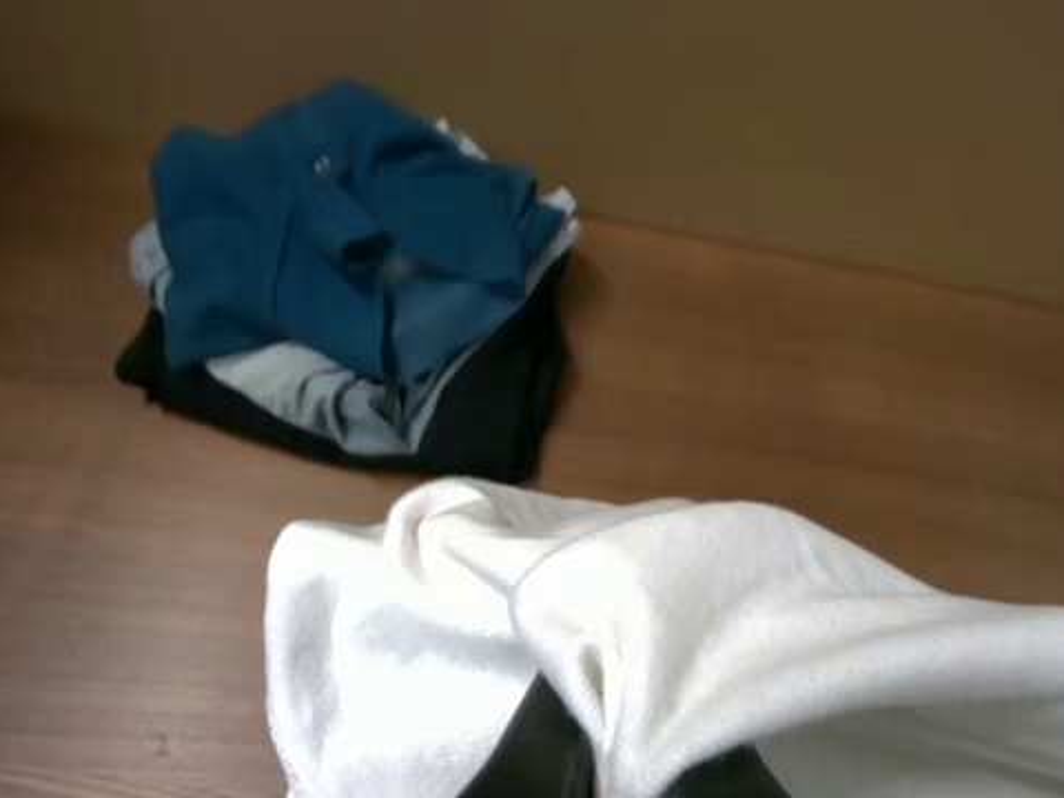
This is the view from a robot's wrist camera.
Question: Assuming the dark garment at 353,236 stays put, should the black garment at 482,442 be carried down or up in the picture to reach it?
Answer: up

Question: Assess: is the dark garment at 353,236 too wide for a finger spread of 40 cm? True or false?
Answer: false

